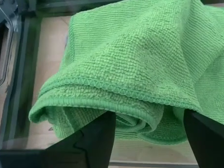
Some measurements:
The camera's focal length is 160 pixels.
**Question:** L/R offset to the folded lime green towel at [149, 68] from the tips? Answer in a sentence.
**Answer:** The off-center distance of the folded lime green towel at [149, 68] from the gripper centerline is 0.2 centimetres left.

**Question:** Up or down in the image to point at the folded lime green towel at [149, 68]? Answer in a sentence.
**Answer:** In the camera picture, the jaws need to travel toward the folded lime green towel at [149, 68] by going up.

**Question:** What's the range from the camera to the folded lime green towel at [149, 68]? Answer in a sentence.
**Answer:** The folded lime green towel at [149, 68] sits 9.4 centimetres from the camera.

